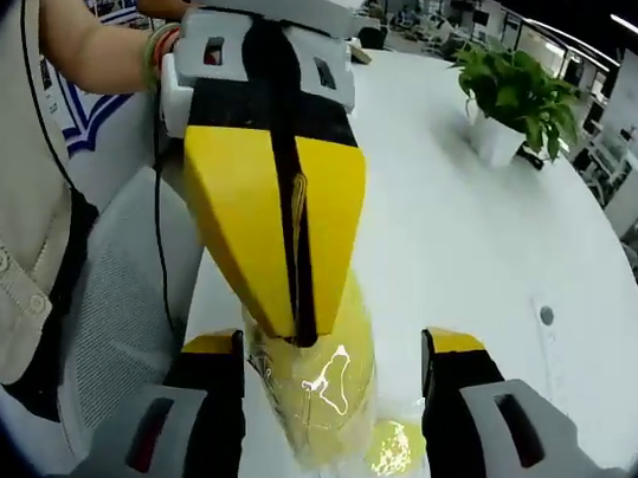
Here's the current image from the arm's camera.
If you measured straight from the potted plant seen at x=514, y=97 to the white desk seen at x=484, y=227 with a ruler, what would you get? Report lengths in inches. No need to be exact.
12 inches

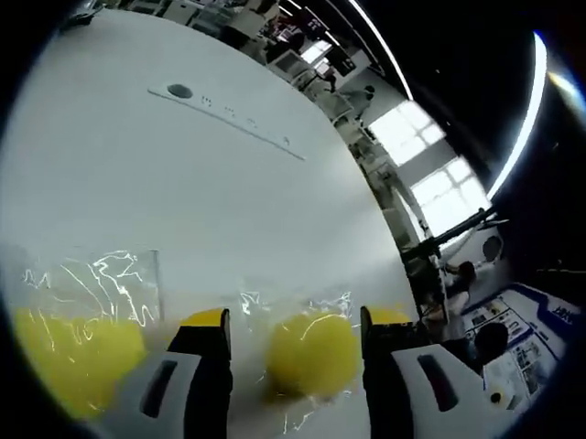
If you measured straight from the round port seen at x=180, y=91 to the point at x=381, y=66 with a ruler, what would you get? Report lengths in inches. No need to be exact.
268 inches

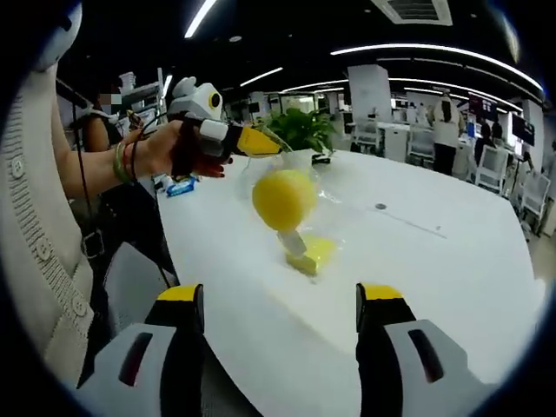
If you measured straight from the flat yellow block seen at x=311, y=254 to the potted plant seen at x=300, y=130 with a ruler, what would you get? Report lengths in inches. No need to be exact.
23 inches

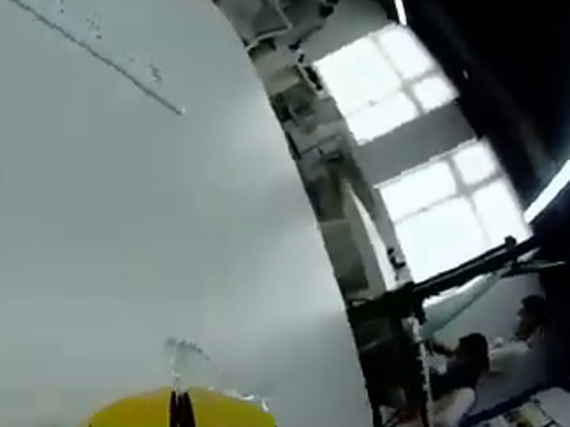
If you measured straight from the point at x=410, y=7 to the point at x=125, y=146 with a ruler, what would you get? Report lengths in inches. No need to be exact.
231 inches

